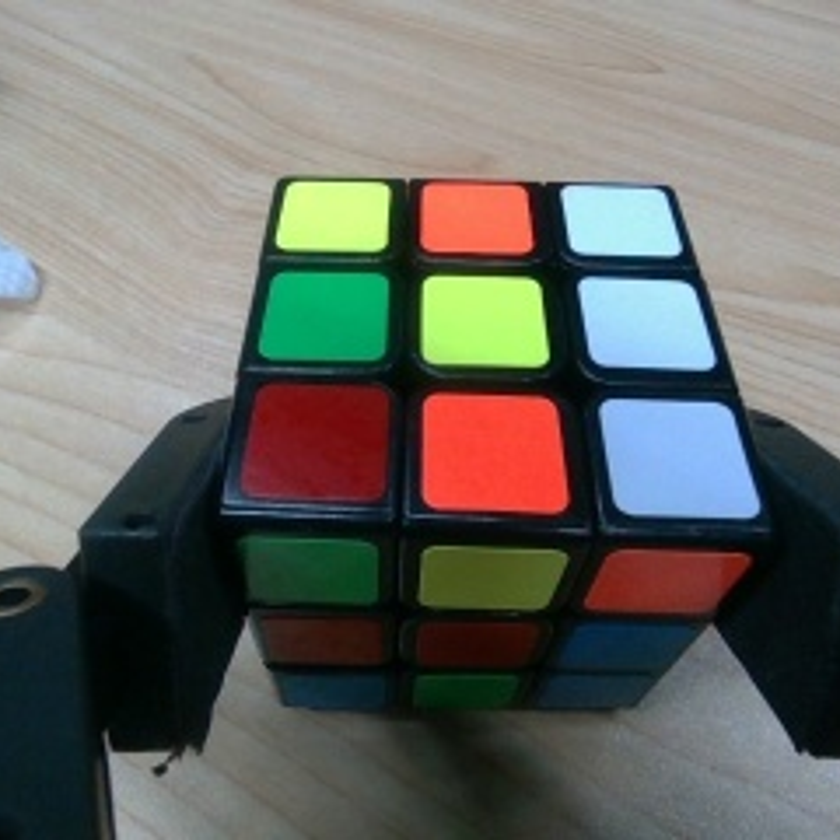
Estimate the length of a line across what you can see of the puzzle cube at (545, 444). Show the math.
Physical size ≈ 5.1 cm
Edge pixels: (229, 444), (750, 444)
Size in the image = 750 − 229 = 521 px
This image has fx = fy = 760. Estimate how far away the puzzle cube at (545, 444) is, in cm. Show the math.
Distance = focal length × physical size / size in the image = 760 × 5.1 / 521 = 7.4 cm
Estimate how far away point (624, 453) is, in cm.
7.3
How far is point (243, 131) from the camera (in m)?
0.201
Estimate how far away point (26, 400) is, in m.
0.153
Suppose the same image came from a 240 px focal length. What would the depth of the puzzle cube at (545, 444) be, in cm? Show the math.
Distance = focal length × physical size / size in the image = 240 × 5.1 / 521 = 2.3 cm
